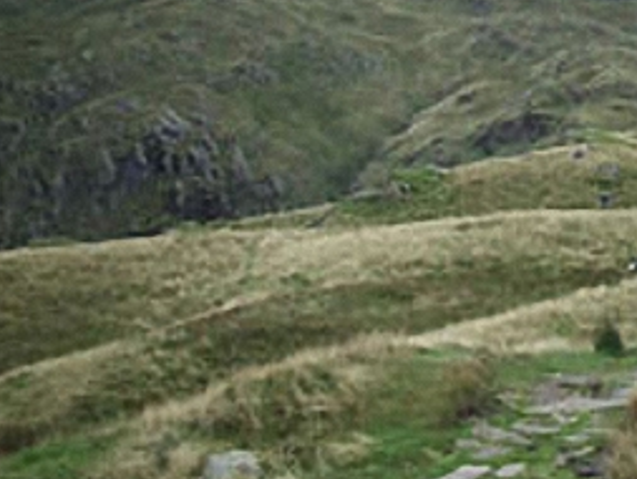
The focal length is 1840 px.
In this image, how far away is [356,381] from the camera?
26702mm

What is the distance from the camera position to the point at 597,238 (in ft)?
177

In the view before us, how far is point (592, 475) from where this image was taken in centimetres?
2069

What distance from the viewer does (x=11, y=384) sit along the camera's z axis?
37642 millimetres

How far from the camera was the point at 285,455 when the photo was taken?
2341 cm

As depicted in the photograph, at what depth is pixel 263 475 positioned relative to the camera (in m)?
22.3

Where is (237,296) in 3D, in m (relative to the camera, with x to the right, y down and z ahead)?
(-2.53, 1.47, 48.29)

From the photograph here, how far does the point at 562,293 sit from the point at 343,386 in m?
20.2

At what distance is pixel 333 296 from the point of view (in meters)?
46.9

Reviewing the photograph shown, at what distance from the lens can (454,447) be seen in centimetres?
2299

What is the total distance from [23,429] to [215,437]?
27.7ft

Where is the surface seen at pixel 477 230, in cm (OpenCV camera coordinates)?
(397, -27, 5578)

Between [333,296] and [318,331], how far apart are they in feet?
13.9

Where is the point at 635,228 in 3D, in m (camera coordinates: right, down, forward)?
(8.33, -0.35, 55.67)

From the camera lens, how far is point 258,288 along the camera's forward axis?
48775mm
